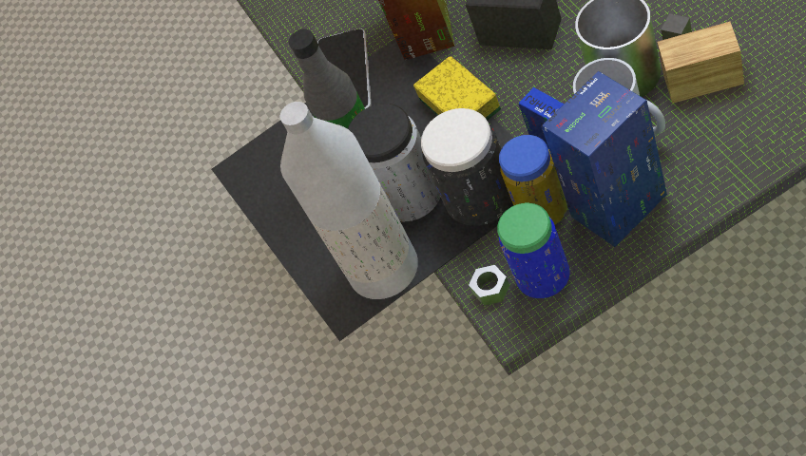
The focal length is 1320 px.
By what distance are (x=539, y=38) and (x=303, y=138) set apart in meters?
0.459

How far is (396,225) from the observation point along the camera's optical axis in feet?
4.930

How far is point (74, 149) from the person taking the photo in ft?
9.351

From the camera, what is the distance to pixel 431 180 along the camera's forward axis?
1.580 meters

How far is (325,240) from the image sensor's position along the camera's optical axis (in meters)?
1.478

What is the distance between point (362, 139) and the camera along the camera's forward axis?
4.980ft

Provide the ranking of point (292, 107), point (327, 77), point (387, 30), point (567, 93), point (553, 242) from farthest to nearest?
point (387, 30) > point (567, 93) > point (327, 77) > point (553, 242) > point (292, 107)

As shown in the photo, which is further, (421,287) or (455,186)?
(421,287)

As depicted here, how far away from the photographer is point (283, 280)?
2504 millimetres

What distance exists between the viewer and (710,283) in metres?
2.247

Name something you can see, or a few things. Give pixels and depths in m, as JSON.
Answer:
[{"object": "bottle", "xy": [346, 203], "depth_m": 1.404}, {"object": "box", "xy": [606, 158], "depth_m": 1.392}]

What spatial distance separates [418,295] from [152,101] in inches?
32.99

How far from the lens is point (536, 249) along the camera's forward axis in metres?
1.419

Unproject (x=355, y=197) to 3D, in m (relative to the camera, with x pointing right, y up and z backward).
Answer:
(-0.050, 0.033, -1.406)

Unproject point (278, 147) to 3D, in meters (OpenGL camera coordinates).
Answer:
(-0.164, 0.106, -1.737)

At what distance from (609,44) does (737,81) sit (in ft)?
0.556

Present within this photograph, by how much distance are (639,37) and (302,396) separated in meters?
1.074

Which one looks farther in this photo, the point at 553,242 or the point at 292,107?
the point at 553,242
